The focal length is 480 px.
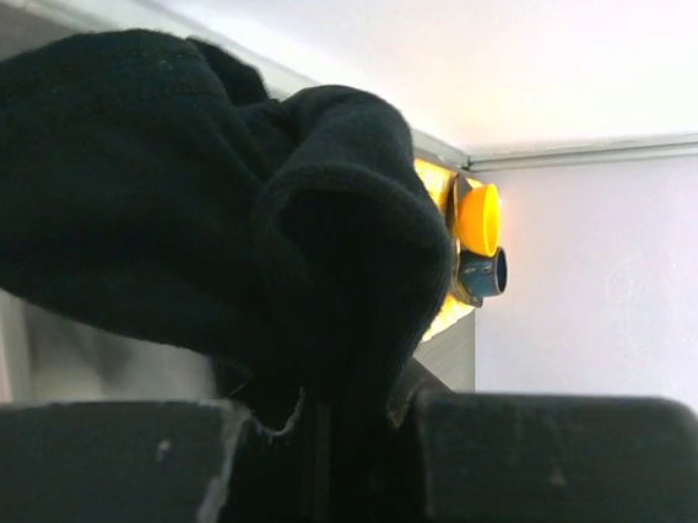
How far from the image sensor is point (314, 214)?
0.351 feet

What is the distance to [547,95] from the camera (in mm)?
502

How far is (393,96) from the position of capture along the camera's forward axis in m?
0.490

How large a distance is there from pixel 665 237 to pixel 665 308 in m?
0.121

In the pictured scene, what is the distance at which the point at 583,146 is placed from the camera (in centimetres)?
83.0

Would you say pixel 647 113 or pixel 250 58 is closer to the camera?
pixel 250 58

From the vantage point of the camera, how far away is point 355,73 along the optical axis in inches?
16.23

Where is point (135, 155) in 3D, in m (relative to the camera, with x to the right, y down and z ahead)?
(-0.054, -0.027, 0.122)

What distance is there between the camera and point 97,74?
0.120m

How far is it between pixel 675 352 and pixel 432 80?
2.215 ft

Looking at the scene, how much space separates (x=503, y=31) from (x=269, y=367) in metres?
0.320

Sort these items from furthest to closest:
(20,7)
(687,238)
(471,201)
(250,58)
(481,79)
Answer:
(687,238), (471,201), (481,79), (250,58), (20,7)

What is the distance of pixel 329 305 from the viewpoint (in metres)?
0.105

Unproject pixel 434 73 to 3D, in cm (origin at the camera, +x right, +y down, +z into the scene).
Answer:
(7.5, -16.4, 41.5)

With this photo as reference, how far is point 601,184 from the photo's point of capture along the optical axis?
33.25 inches

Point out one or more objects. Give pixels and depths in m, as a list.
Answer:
- black t-shirt (210, 214): 0.126 m

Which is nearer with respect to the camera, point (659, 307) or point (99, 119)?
point (99, 119)

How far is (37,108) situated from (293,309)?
81 millimetres
